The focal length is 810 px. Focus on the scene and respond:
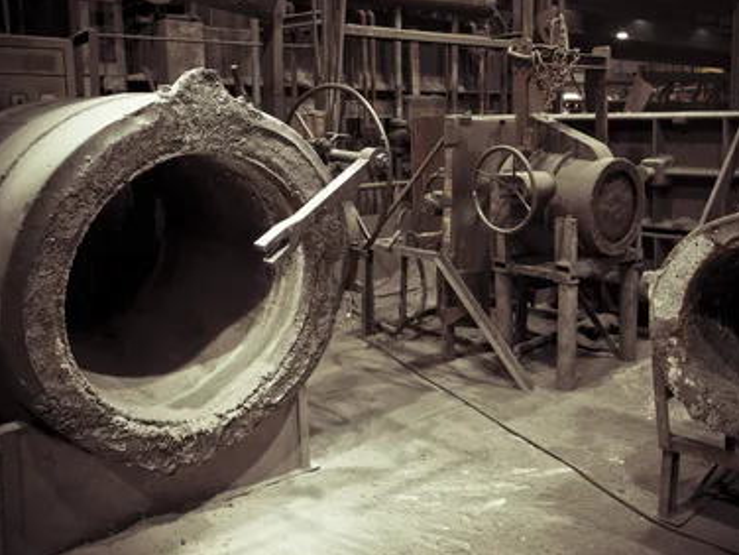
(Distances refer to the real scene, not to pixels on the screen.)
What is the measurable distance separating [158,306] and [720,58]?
50.4ft

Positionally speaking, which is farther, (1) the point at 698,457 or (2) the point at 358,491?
(2) the point at 358,491

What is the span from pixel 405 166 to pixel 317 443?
466 cm

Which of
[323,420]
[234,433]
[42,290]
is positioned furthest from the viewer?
[323,420]

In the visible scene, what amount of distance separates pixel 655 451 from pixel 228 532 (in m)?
2.15

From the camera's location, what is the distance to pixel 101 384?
361 cm

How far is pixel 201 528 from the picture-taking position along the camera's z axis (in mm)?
3424

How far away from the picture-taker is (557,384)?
513 cm

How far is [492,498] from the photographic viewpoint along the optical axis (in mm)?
3639

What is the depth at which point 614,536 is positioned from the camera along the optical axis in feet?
10.7

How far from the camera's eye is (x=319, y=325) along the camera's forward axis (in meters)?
3.60

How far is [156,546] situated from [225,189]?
1.56 meters

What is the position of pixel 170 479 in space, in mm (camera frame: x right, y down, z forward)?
(-832, 842, 3513)

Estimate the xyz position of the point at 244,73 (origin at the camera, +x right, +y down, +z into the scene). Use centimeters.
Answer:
(-124, -203, 805)

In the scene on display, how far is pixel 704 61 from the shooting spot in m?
16.2

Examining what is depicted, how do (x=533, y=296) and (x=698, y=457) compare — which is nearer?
(x=698, y=457)

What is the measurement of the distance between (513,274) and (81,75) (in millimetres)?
3077

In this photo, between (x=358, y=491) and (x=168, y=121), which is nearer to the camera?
(x=168, y=121)

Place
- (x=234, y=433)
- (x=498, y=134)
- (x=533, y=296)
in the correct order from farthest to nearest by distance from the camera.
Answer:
1. (x=533, y=296)
2. (x=498, y=134)
3. (x=234, y=433)

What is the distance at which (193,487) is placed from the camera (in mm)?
3588

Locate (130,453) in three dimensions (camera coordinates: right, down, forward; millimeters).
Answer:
(-897, 661, 3165)

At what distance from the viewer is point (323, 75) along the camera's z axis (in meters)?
5.75

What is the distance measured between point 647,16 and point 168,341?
13.7 meters
